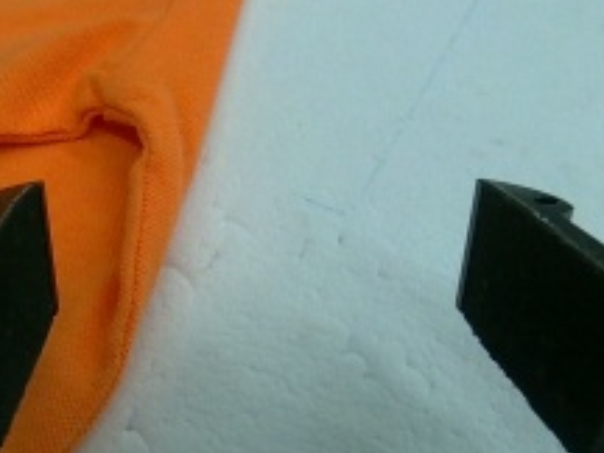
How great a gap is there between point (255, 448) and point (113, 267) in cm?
5.0

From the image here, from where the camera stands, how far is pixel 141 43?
0.161m

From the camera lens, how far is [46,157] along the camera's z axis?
5.87 inches

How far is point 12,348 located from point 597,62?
0.185 meters

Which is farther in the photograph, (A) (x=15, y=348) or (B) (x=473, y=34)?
(B) (x=473, y=34)

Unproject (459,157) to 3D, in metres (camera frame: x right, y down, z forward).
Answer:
(0.040, -0.018, 0.167)

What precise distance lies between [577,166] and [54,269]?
133 millimetres

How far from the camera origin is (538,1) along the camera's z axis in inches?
8.56

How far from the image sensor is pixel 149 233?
12.9 cm

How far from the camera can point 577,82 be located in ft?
0.629

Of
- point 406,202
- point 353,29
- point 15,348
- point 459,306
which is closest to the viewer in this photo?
point 15,348

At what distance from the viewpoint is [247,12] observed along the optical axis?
20.3cm

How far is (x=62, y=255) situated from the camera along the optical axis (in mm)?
132

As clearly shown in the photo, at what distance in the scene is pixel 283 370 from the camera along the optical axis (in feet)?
0.405

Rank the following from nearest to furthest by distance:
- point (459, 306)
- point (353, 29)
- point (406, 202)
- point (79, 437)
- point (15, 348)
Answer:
point (15, 348)
point (79, 437)
point (459, 306)
point (406, 202)
point (353, 29)

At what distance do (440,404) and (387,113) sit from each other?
8.5 centimetres

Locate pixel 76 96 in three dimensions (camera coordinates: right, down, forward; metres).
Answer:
(-0.059, -0.034, 0.153)

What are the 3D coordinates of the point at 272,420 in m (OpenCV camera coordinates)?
(-0.006, 0.038, 0.116)

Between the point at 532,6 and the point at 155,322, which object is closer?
the point at 155,322

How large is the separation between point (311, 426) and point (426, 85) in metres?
0.110

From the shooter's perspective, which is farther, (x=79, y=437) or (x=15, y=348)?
(x=79, y=437)

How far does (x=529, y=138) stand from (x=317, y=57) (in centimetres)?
6.4

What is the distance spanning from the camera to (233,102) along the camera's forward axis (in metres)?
0.174
